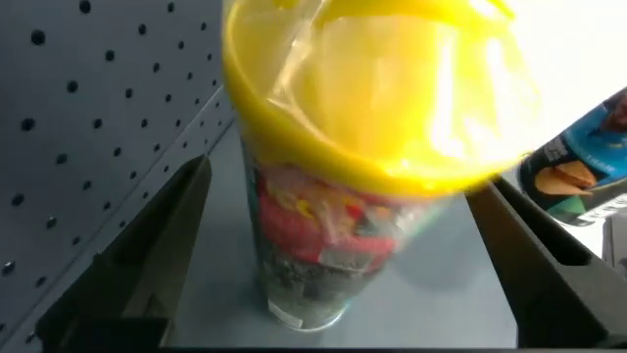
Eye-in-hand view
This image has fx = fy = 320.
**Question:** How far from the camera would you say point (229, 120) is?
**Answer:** ~32.2 centimetres.

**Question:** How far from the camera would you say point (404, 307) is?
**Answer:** ~24.1 centimetres.

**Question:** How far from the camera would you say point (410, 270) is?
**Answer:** ~25.6 centimetres.

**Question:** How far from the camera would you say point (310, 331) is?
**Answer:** ~22.8 centimetres.

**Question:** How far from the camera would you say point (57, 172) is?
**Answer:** ~16.2 centimetres.

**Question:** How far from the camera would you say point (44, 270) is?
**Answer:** ~17.5 centimetres.

